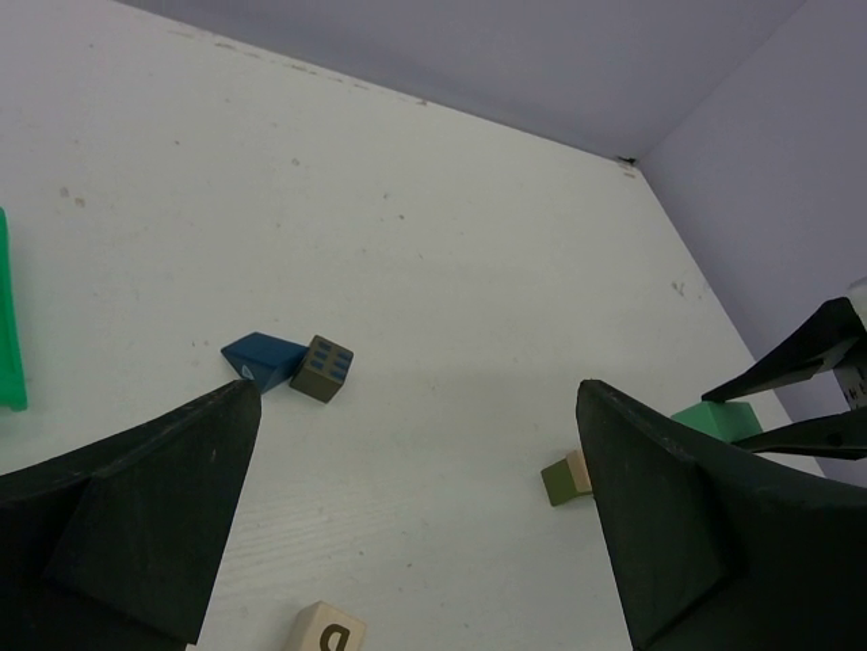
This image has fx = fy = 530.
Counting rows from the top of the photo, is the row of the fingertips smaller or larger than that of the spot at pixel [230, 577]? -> smaller
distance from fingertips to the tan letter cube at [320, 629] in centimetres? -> 17.9 cm
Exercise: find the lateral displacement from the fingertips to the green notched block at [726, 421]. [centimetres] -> right 19.1 cm
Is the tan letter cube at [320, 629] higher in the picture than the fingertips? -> no
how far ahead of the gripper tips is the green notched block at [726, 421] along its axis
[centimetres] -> 9.7 cm
